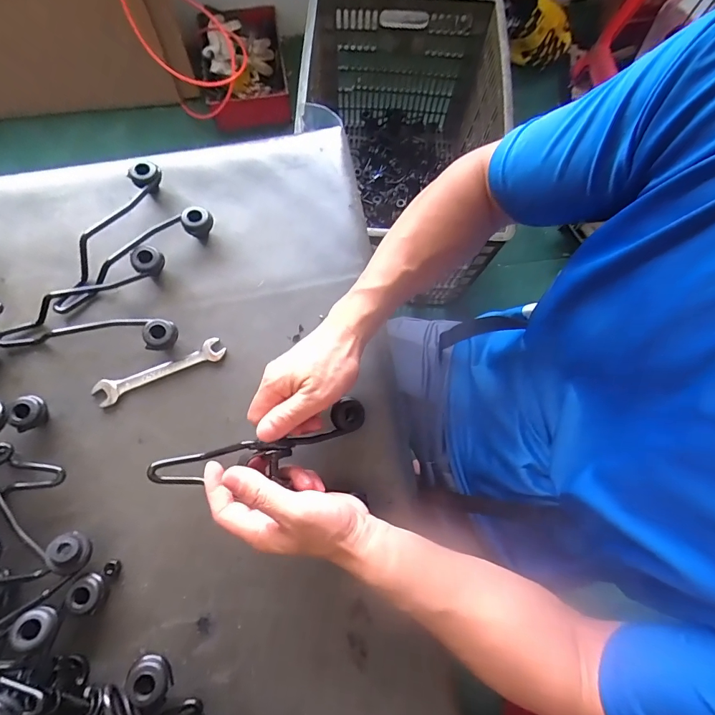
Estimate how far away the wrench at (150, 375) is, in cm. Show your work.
Edges: (95, 397), (223, 344)
Actual size across the view ≈ 15.3 cm
Size in pixels = √((223 − 95)² + (397 − 344)²) = 139 px
Focal length ≈ 400 px
Distance from the camera = focal length × actual size / size in pixels = 400 × 15.3 / 139 = 44.0 cm
